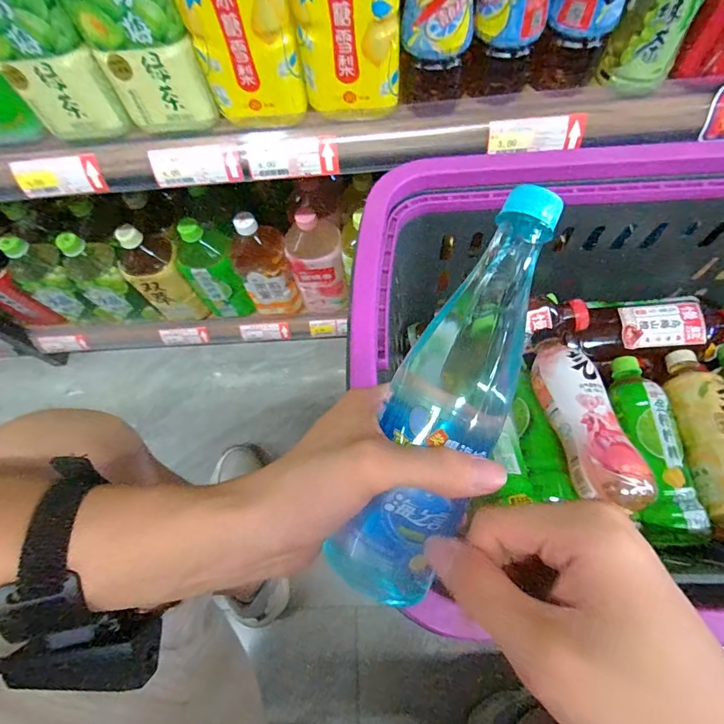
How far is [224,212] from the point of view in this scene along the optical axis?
0.636 meters

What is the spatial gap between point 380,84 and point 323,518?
37.6cm

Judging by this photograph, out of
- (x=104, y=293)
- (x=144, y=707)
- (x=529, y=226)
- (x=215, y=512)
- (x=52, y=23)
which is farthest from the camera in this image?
(x=104, y=293)

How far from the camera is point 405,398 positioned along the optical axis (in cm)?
22.2

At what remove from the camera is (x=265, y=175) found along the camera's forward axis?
0.449m

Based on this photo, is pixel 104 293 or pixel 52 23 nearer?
pixel 52 23

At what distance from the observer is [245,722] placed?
33.8cm

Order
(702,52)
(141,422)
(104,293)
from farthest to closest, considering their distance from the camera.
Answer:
(141,422) > (104,293) > (702,52)

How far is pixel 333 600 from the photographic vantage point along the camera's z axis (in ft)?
2.309

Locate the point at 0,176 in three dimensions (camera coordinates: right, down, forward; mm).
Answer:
(-386, -198, 445)

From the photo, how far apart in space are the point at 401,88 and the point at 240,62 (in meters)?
0.152

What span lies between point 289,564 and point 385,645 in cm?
59.0

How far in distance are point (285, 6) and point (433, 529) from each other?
0.400m

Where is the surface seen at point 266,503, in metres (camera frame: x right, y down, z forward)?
(-0.046, 0.068, 0.199)

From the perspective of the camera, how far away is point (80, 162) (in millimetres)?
443

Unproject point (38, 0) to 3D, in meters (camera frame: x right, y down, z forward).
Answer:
(-0.253, -0.283, 0.327)

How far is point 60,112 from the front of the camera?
0.402m

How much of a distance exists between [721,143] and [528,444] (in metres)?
0.360

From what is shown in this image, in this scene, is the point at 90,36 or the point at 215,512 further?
the point at 90,36

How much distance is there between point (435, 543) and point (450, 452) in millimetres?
44

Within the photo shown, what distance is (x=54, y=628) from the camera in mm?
204

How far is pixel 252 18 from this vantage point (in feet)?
1.083

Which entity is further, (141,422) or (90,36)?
(141,422)
